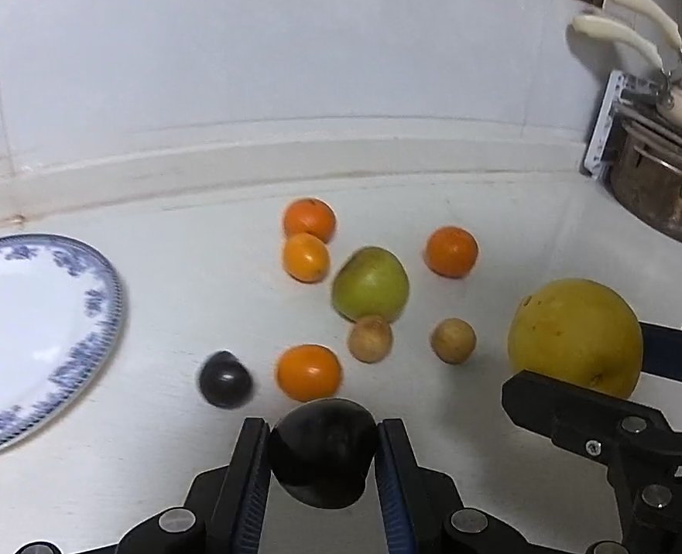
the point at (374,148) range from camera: 49.1 centimeters
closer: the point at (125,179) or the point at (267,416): the point at (267,416)
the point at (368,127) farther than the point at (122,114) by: 10.5 centimeters
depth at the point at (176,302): 30.7 centimeters
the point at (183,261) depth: 34.7 centimeters
